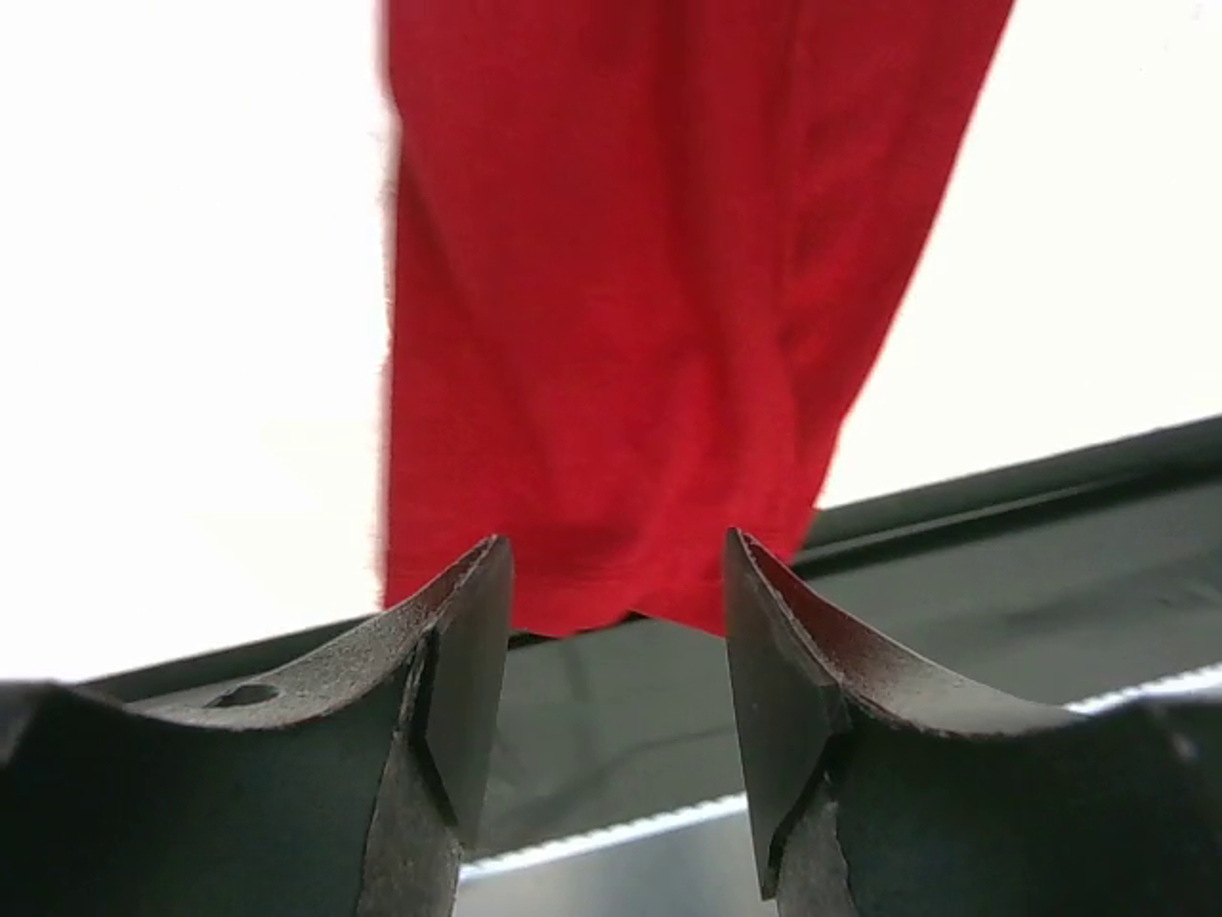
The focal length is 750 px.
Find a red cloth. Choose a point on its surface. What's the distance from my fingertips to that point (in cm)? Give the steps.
Where the fingertips would meet: pixel (613, 555), depth ≈ 14.9 cm
Red cloth: pixel (669, 201), depth ≈ 23.6 cm
Forward = object depth − fingertip depth = 23.6 − 14.9 = 8.7 cm
Right of the fingertips ≈ 1.7 cm
Down from the fingertips ≈ -10.1 cm
Total distance = √(forward² + right² + down²) = √(8.7² + 1.7² + (-10.1)²) = 13.4 cm
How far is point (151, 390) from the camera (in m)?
0.243
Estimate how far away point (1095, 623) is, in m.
0.360
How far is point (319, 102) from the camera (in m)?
0.218
